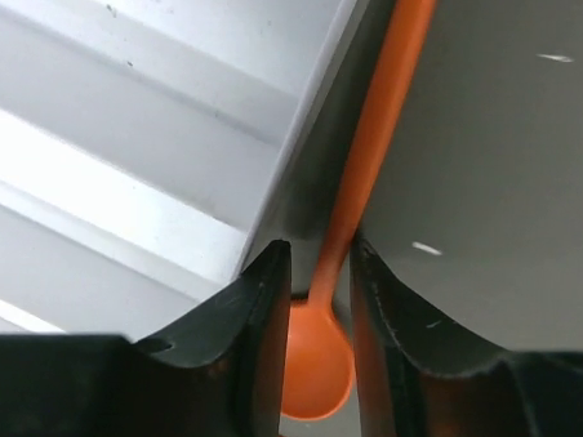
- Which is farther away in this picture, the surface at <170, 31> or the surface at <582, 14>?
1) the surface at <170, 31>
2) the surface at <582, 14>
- 1)
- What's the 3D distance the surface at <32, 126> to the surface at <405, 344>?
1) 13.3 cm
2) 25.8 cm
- 1)
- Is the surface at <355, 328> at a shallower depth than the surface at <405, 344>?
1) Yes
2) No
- 2)
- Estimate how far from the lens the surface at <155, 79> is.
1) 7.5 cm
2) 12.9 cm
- 2)
